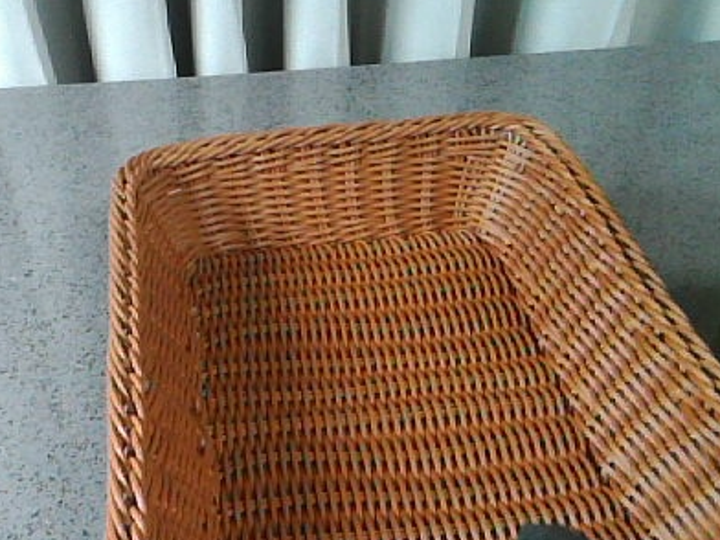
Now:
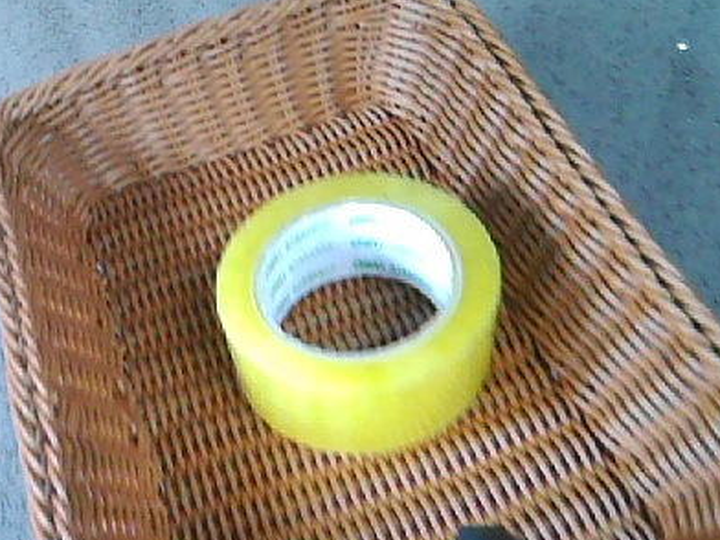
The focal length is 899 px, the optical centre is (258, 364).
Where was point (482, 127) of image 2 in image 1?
[566, 254]
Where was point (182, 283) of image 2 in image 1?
[269, 334]
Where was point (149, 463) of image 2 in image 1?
[210, 474]
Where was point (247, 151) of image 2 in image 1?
[346, 242]
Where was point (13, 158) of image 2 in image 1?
[146, 198]
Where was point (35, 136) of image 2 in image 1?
[168, 186]
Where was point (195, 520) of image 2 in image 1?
[244, 532]
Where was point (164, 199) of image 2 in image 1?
[265, 265]
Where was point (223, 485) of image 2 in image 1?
[275, 507]
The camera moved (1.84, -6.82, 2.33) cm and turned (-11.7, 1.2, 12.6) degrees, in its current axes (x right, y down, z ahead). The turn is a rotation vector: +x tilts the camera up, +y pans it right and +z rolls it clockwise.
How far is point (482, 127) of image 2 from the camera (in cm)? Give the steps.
In image 1: (566, 254)
Lens distortion: small
With the camera's turn undone = (566, 254) rotated by (11.7, -1.2, -12.6) degrees = (508, -4)
Disparity in y = -4 − 127 = -131 px
Pixels from centre = -4 − 364 = -368 px
Depth = (focal length × move down − pixels from centre × move ahead) / disparity = (899 × (-6.82) − (-368) × 2.33) / (-131) = (-6131.18 − (-857.44)) / (-131) = -5273.74 / (-131) = 40.3 cm
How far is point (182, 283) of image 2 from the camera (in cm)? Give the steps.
In image 1: (269, 334)
Lens distortion: small
With the camera's turn undone = (269, 334) rotated by (11.7, -1.2, -12.6) degrees = (223, 148)
Disparity in y = 148 − 283 = -135 px
Pixels from centre = 148 − 364 = -216 px
Depth = (focal length × move down − pixels from centre × move ahead) / disparity = (899 × (-6.82) − (-216) × 2.33) / (-135) = (-6131.18 − (-503.28)) / (-135) = -5627.9 / (-135) = 41.7 cm
